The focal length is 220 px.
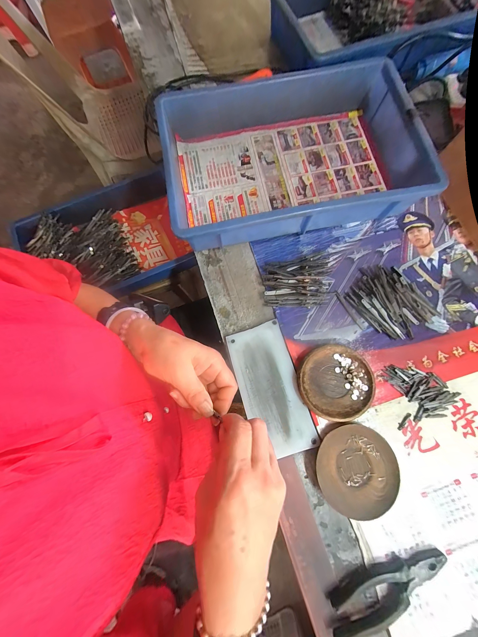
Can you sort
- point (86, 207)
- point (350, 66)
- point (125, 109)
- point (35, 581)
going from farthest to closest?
point (125, 109) → point (86, 207) → point (350, 66) → point (35, 581)

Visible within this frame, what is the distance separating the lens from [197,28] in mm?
551

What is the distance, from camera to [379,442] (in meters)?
0.319

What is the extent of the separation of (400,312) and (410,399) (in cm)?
13.8

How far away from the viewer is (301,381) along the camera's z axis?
332 millimetres

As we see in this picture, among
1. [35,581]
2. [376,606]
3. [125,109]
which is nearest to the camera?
[35,581]

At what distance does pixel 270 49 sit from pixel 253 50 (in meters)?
0.044

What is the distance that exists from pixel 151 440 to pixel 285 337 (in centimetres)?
23.8

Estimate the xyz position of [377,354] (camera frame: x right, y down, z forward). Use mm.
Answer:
(229, 60, 359)

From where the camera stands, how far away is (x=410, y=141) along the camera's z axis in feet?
1.255

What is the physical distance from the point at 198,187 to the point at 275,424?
457 millimetres

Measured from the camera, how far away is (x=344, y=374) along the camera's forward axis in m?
0.344

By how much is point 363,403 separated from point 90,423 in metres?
0.348

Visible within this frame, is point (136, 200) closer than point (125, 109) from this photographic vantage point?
Yes

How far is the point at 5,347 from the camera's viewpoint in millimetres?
162

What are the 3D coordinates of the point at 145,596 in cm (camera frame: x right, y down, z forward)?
(-10.6, 31.4, 24.5)

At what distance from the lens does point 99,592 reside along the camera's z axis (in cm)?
15.1

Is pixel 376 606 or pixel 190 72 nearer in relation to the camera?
pixel 376 606

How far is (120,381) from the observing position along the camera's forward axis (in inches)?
9.20

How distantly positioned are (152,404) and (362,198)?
41.8cm

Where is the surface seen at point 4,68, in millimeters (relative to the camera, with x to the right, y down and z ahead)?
(-1491, -1595, 1382)

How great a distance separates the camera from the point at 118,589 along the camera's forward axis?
0.521 feet

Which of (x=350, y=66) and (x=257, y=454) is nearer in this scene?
(x=257, y=454)
